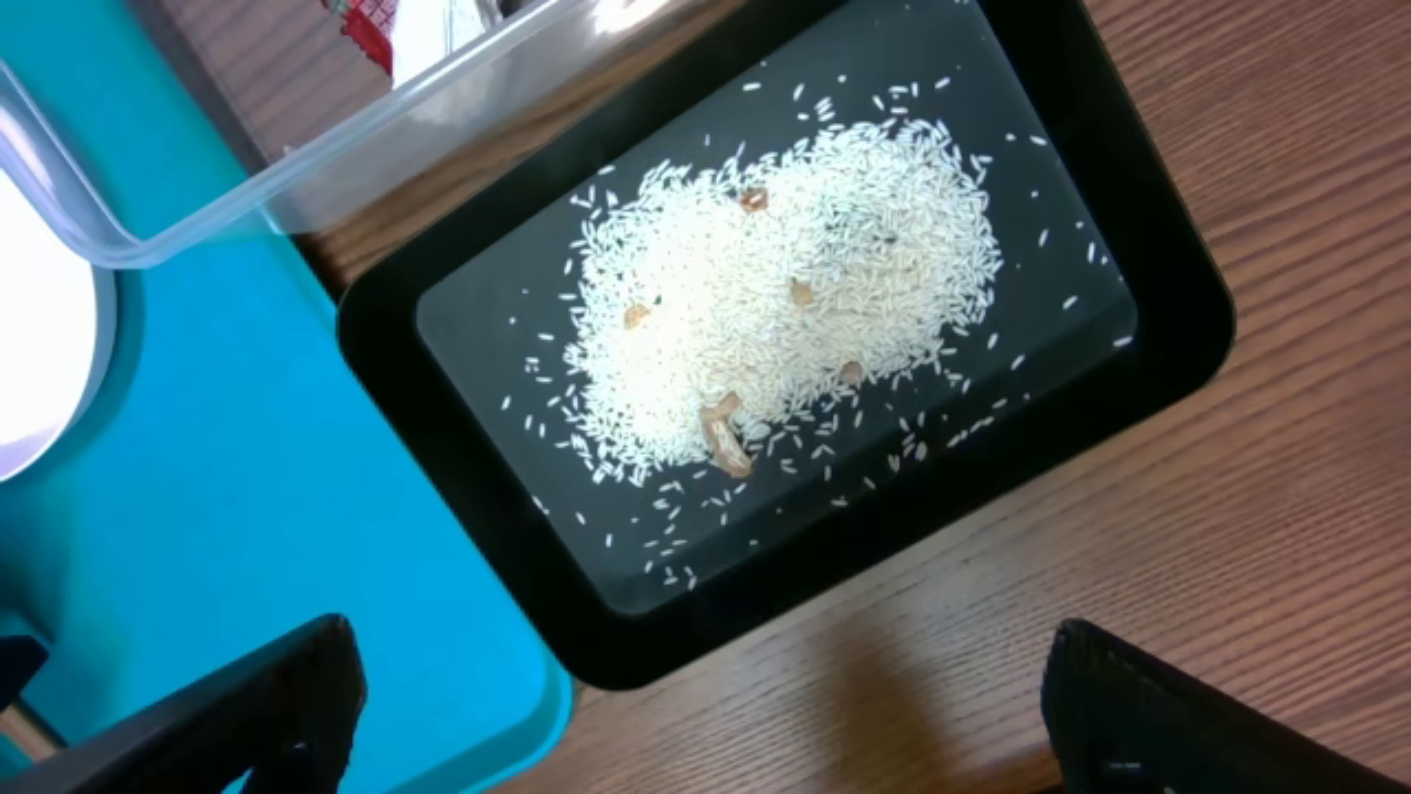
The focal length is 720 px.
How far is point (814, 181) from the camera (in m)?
0.273
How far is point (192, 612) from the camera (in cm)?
33.1
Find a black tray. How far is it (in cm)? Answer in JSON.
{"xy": [433, 342], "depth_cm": 29.8}
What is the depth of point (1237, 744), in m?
0.062
